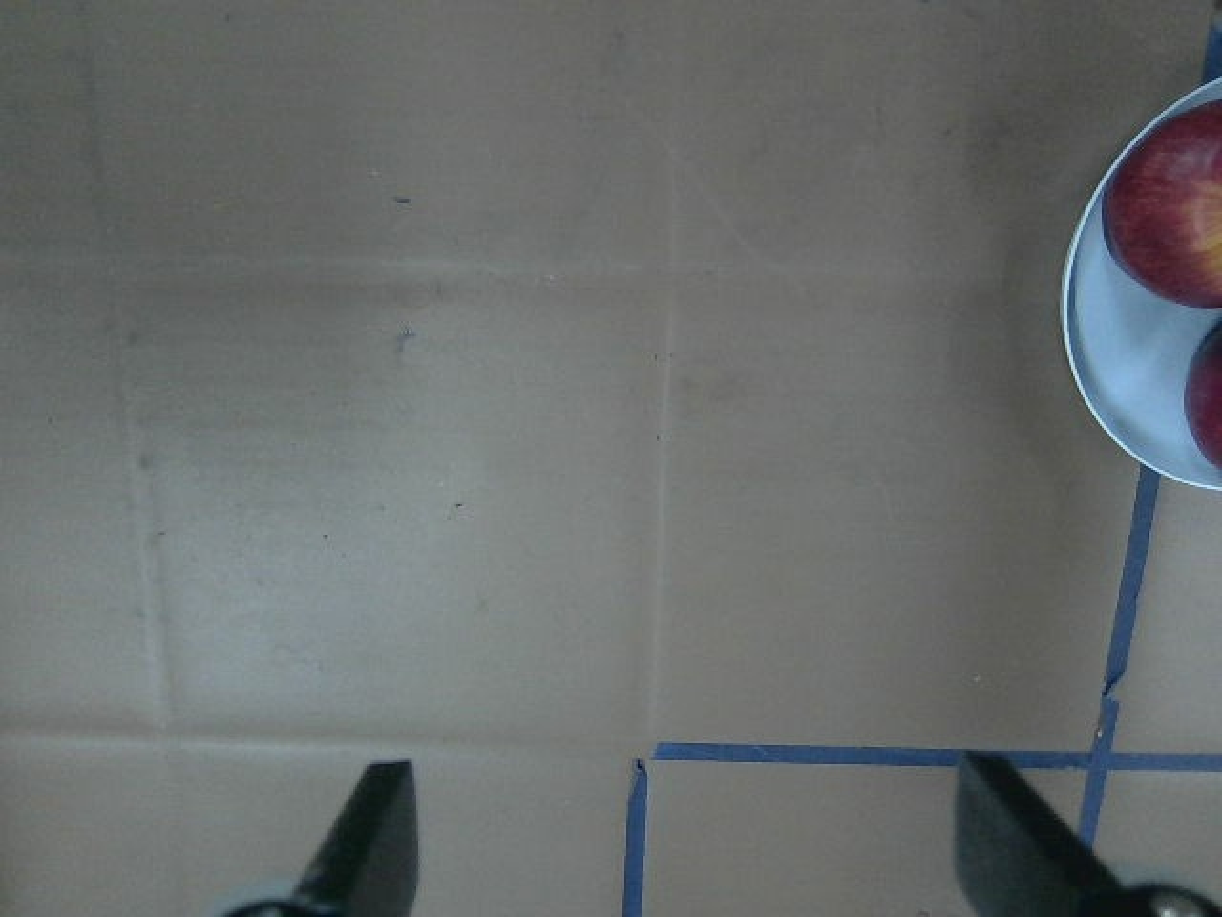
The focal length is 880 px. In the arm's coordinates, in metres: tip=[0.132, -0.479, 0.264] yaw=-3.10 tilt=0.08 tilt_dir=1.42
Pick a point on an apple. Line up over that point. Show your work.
Apple: at (1165, 191)
Spot straight below the gripper: (650, 485)
Gap right in the picture: about 0.195 m
Gap up in the picture: about 0.123 m
Picture right, in the arm's axes = (cos(yaw), sin(yaw)) = (cos(-3.10), sin(-3.10)) = (-0.999, -0.042)
Picture up, in the arm's axes = (-sin(yaw), cos(yaw)) = (0.042, -0.999)
Move = gap right * picture right + gap up * picture up = 0.195 * (-0.999, -0.042) + 0.123 * (0.042, -0.999) = (-0.190, -0.131) m
Target = tip + move = (0.132, -0.479) + (-0.190, -0.131) = (-0.058, -0.610) m
Distance to move = sqrt((-0.190)^2 + (-0.131)^2) = 0.231 m
Lined up already (within 0.02 m)? 0.231 >= 0.02, so no
